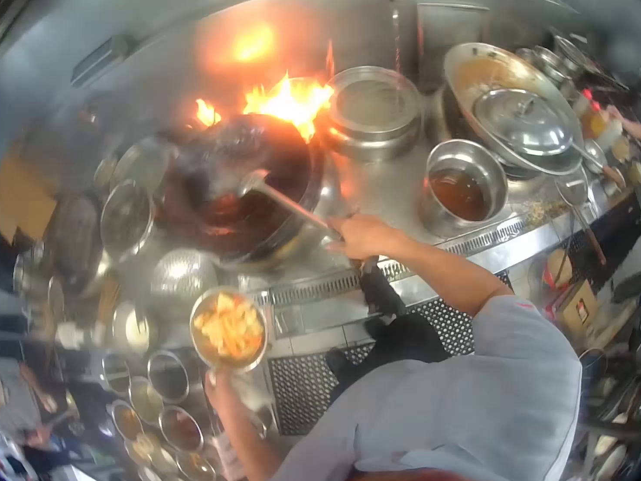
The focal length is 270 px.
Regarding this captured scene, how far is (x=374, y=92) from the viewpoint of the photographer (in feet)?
2.424

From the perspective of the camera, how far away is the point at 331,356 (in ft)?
5.449

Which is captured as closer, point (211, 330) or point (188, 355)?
point (211, 330)

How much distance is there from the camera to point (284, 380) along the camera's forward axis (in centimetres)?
131.0

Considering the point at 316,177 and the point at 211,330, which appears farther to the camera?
the point at 316,177

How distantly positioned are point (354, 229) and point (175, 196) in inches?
23.00

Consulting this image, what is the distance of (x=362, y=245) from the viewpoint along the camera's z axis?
0.431m

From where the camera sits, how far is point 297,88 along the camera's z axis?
63.3cm

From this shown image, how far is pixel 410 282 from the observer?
0.702m

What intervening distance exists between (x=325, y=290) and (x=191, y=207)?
469 millimetres

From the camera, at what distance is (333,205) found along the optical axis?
78.9 cm

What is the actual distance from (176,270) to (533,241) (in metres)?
1.152

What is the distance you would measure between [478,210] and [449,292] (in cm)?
48.8

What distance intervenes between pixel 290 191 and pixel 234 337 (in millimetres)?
446

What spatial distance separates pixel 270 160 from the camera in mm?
751

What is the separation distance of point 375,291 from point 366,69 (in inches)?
27.92

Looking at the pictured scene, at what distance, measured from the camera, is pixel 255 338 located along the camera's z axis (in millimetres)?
504

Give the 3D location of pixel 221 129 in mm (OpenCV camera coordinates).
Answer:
(-316, -347, 753)

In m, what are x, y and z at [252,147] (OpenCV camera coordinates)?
(-0.206, -0.277, 0.752)

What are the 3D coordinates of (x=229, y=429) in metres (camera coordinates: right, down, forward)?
(-0.162, 0.355, 0.381)
